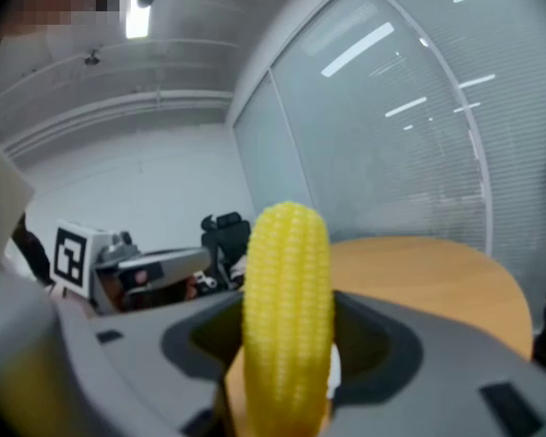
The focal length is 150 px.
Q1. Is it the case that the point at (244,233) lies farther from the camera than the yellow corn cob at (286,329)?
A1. Yes.

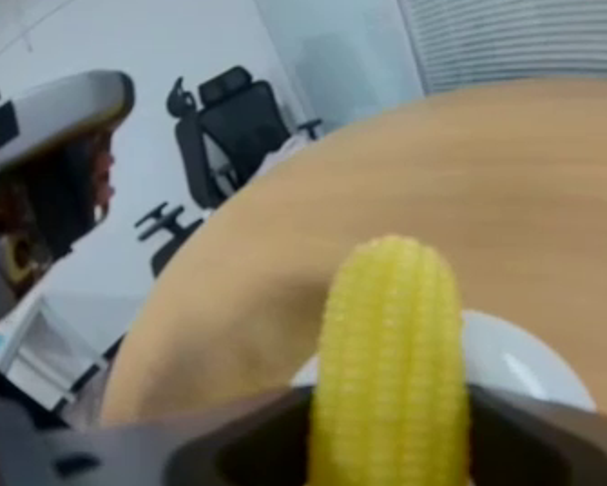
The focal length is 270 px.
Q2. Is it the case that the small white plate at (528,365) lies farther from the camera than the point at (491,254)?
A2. No.

